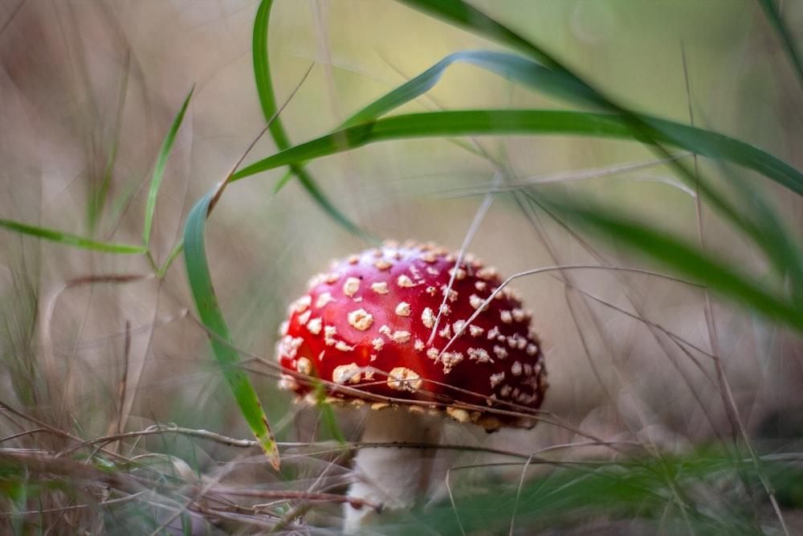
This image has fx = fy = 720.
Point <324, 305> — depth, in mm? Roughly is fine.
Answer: 245 millimeters
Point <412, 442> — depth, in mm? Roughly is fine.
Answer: 268 millimeters
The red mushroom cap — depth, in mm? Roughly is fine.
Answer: 229 millimeters
